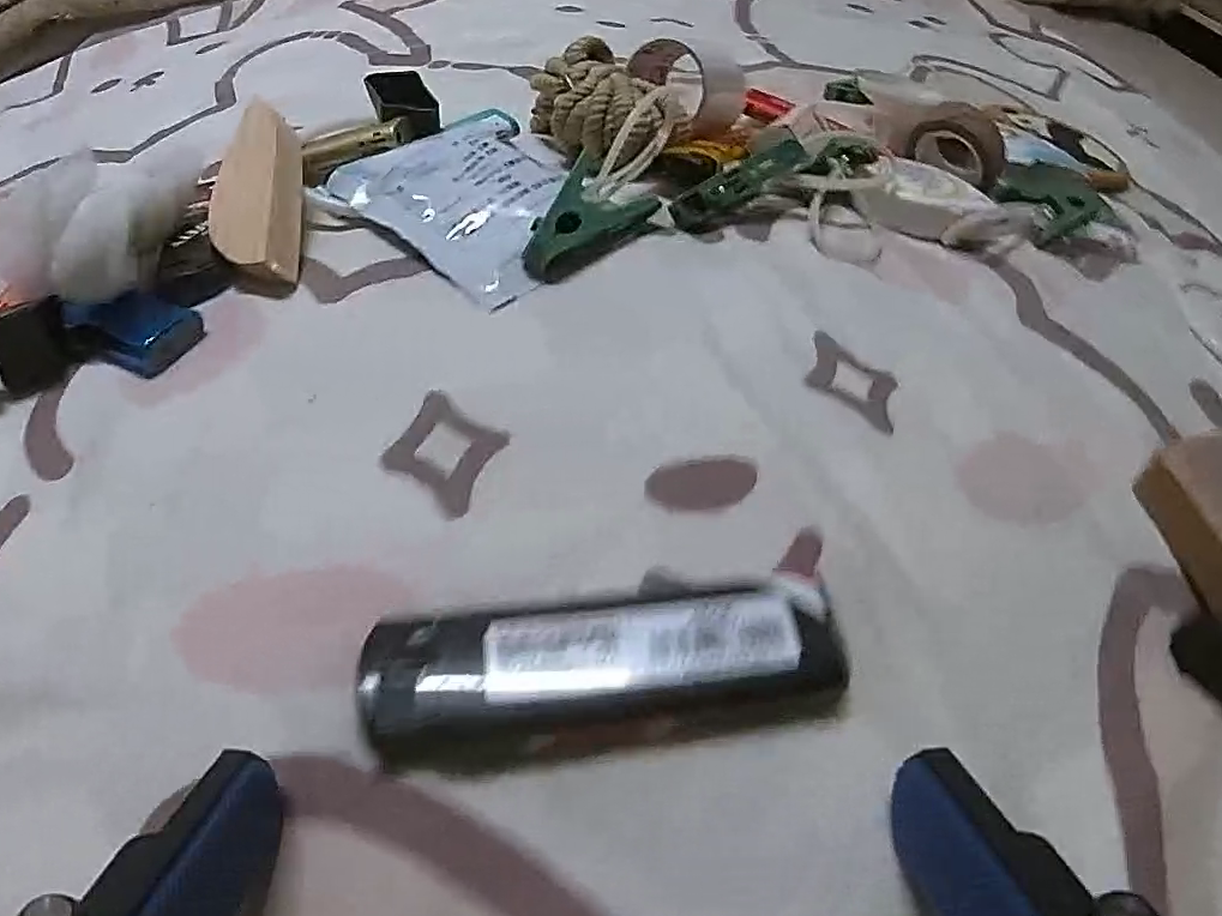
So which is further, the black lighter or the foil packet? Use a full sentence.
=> Between the foil packet and the black lighter, the one that lies farther from the camera is the foil packet.
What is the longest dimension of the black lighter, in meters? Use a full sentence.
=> The true length of the black lighter, not its pixel size, is 0.080 m.
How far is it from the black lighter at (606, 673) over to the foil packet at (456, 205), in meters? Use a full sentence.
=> The Euclidean distance from the black lighter to the foil packet measures 0.160 m.
